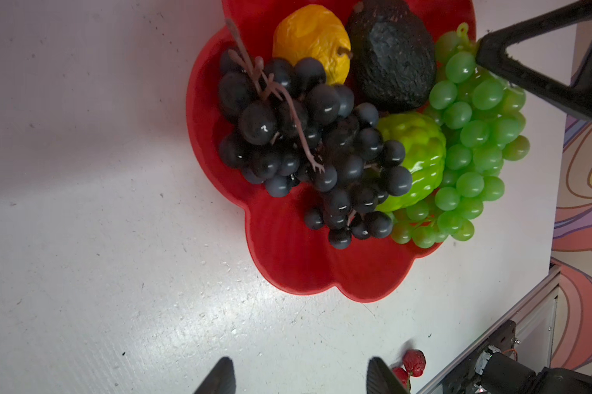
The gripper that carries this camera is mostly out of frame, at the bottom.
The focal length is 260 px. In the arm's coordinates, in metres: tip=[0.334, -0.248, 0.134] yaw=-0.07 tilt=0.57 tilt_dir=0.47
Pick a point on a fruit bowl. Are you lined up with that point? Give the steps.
Fruit bowl: at (296, 260)
Where the gripper would land: (219, 270)
Offset right in the picture ≈ 0.046 m
Offset up in the picture ≈ 0.010 m
Picture right, in the arm's axes = (cos(yaw), sin(yaw)) = (cos(-0.07), sin(-0.07)) = (0.998, -0.070)
Picture up, in the arm's axes = (-sin(yaw), cos(yaw)) = (0.070, 0.998)
Move = offset right * picture right + offset up * picture up = 0.046 * (0.998, -0.070) + 0.010 * (0.070, 0.998) = (0.047, 0.007) m
Target = tip + move = (0.334, -0.248) + (0.047, 0.007) = (0.381, -0.241) m
Length of the move = sqrt(0.047^2 + 0.007^2) = 0.048 m
Lined up (within 0.02 m)? 0.048 >= 0.02, so no
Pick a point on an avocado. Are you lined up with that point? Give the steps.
Avocado: at (394, 67)
Where the gripper would land: (219, 270)
Offset right in the picture ≈ 0.115 m
Offset up in the picture ≈ 0.136 m
Picture right, in the arm's axes = (cos(yaw), sin(yaw)) = (cos(-0.07), sin(-0.07)) = (0.998, -0.070)
Picture up, in the arm's axes = (-sin(yaw), cos(yaw)) = (0.070, 0.998)
Move = offset right * picture right + offset up * picture up = 0.115 * (0.998, -0.070) + 0.136 * (0.070, 0.998) = (0.124, 0.128) m
Target = tip + move = (0.334, -0.248) + (0.124, 0.128) = (0.458, -0.120) m
Length of the move = sqrt(0.124^2 + 0.128^2) = 0.178 m
Lined up (within 0.02 m)? 0.178 >= 0.02, so no
